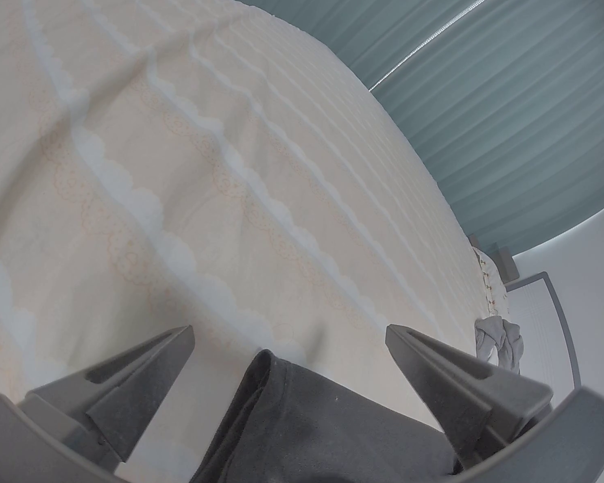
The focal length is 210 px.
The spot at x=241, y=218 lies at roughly 131 millimeters from the camera.
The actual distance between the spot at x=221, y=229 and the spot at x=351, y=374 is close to 140 millimeters.
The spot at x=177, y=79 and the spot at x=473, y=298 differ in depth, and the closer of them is the spot at x=177, y=79.
